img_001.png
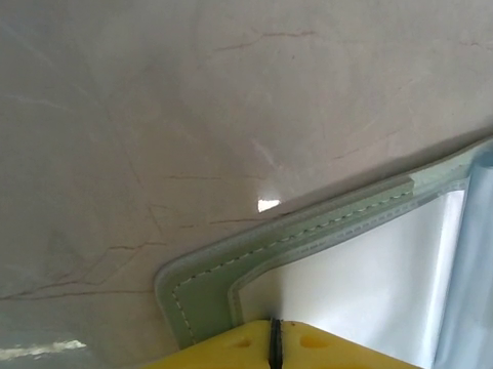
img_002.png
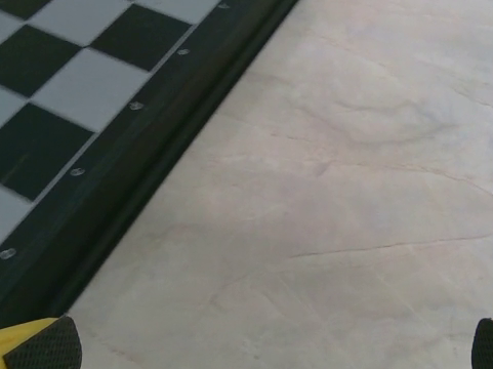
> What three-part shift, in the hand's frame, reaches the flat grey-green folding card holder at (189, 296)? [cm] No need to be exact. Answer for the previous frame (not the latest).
Left 2 cm, up 2 cm, back 1 cm
